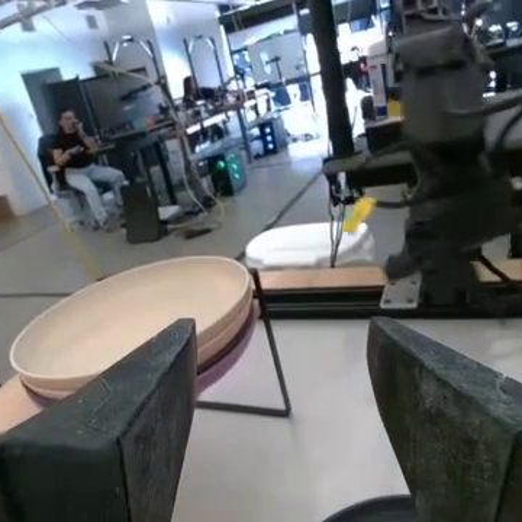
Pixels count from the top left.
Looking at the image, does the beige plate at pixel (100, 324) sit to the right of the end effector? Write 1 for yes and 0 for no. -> 0
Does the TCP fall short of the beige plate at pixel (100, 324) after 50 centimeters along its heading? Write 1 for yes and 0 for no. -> 0
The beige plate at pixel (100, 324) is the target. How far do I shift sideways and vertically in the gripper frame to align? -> 13.6 centimeters to the left, 13.5 centimeters down
